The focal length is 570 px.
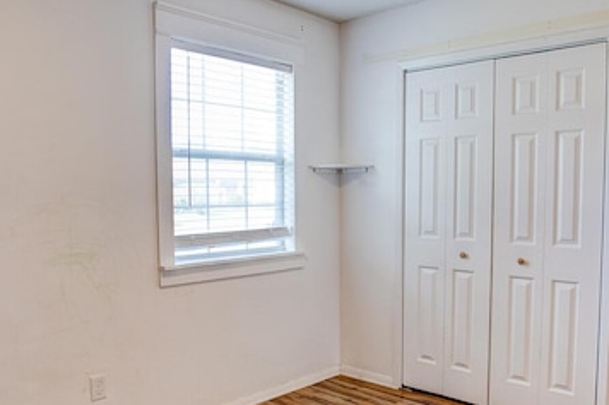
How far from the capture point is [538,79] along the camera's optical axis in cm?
310

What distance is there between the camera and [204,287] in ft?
10.7

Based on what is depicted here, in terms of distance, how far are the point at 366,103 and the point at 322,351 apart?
1739mm

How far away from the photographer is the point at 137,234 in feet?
9.76

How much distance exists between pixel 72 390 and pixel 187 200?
1101 millimetres

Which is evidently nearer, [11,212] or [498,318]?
[11,212]

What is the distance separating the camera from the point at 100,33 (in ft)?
9.40

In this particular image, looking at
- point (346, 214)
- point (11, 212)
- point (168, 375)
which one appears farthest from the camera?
point (346, 214)

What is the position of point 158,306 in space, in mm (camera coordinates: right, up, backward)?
(-766, -556, -3059)

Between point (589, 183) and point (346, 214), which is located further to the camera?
point (346, 214)

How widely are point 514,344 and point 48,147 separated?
2636 millimetres

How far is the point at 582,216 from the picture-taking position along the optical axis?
116 inches

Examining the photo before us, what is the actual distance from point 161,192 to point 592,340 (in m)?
2.39

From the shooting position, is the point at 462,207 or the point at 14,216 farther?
the point at 462,207

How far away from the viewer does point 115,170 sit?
290 centimetres

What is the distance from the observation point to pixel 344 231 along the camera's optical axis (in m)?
4.06

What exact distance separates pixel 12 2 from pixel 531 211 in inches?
107

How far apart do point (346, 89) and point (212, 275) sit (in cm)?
163

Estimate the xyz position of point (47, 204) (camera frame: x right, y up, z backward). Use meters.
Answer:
(-1.15, -0.01, -2.67)

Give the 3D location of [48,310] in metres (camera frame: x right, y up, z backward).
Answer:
(-1.16, -0.49, -2.66)

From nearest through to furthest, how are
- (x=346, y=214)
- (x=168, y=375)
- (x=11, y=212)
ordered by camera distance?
1. (x=11, y=212)
2. (x=168, y=375)
3. (x=346, y=214)

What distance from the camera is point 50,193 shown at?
105 inches

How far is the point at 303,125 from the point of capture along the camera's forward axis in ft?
12.5
